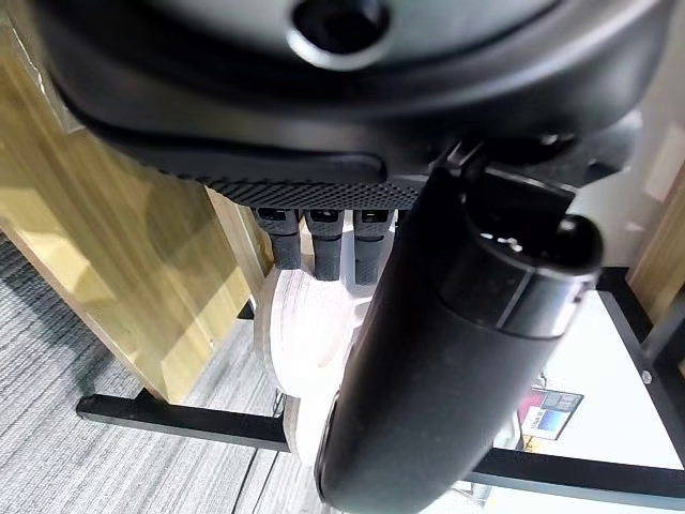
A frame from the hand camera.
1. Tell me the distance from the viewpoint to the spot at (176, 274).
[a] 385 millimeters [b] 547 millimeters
a
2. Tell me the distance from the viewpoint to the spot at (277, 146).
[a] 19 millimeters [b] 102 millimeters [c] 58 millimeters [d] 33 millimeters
c
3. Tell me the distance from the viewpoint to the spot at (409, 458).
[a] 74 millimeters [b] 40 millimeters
a
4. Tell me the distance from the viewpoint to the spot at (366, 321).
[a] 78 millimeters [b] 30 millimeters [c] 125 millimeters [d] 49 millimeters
a
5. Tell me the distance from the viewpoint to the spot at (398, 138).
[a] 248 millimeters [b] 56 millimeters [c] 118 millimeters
b
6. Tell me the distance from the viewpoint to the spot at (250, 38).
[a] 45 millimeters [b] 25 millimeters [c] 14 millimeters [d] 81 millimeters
a
